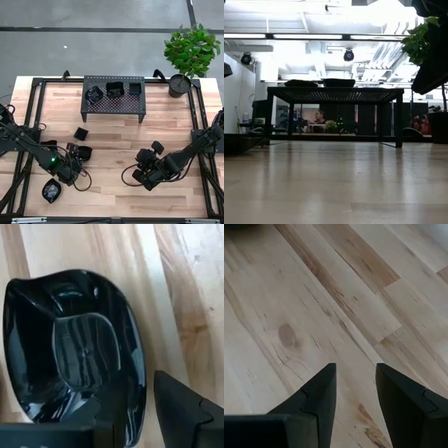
<question>From the wrist camera view, is the wavy-edged dish at (x=76, y=356) on the gripper's left side?</question>
<answer>Yes</answer>
<question>For this image, determine the depth of the wavy-edged dish at (x=76, y=356). Roughly is fine.</question>
<answer>Roughly 13 centimetres</answer>
